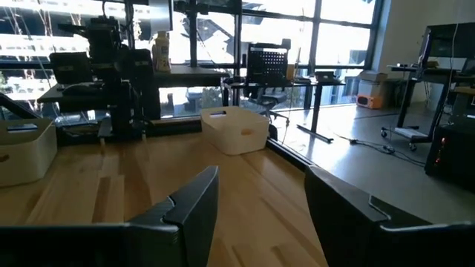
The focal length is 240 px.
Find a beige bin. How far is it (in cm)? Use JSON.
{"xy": [236, 130], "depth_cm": 58.9}
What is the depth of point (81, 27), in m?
0.50
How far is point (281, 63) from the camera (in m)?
2.59
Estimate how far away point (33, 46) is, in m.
2.70
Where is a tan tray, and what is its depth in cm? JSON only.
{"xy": [22, 152], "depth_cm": 42.9}
